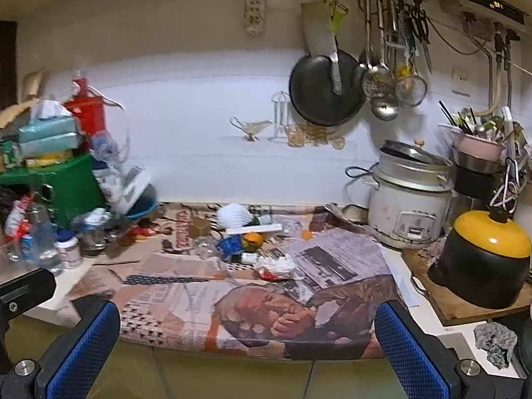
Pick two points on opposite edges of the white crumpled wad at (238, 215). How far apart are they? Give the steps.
Real span ≈ 10.3 cm
Opposite edges: (216, 217), (251, 214)
Span in the image = √((251 − 216)² + (217 − 214)²) = 35 px
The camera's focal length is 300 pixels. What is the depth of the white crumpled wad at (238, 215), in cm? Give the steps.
Distance = focal length × real span / span in the image = 300 × 10.3 / 35 = 88.3 cm
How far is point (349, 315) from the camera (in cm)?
55.6
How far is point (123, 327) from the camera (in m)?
0.524
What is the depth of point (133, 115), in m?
0.911
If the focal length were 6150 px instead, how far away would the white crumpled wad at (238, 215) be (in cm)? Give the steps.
Distance = focal length × real span / span in the image = 6150 × 10.3 / 35 = 1809.9 cm
